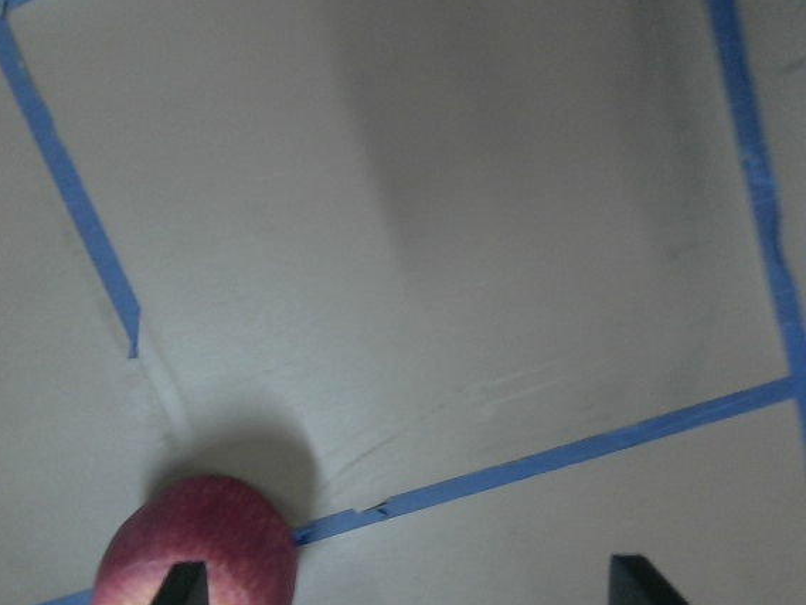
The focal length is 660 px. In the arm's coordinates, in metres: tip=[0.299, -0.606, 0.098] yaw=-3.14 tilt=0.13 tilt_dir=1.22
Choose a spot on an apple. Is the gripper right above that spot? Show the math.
Apple: at (208, 519)
Going straight down, the gripper lands at: (397, 421)
Gap right in the picture ~ -0.070 m
Gap up in the picture ~ -0.027 m
Picture right, in the arm's axes = (cos(yaw), sin(yaw)) = (cos(-3.14), sin(-3.14)) = (-1.000, -0.002)
Picture up, in the arm's axes = (-sin(yaw), cos(yaw)) = (0.002, -1.000)
Move = gap right * picture right + gap up * picture up = -0.070 * (-1.000, -0.002) + (-0.027) * (0.002, -1.000) = (0.070, 0.027) m
Target = tip + move = (0.299, -0.606) + (0.070, 0.027) = (0.369, -0.579) m
Length of the move = sqrt(0.070**2 + 0.027**2) = 0.075 m
Lined up (within 0.02 m)? 0.075 >= 0.02, so no
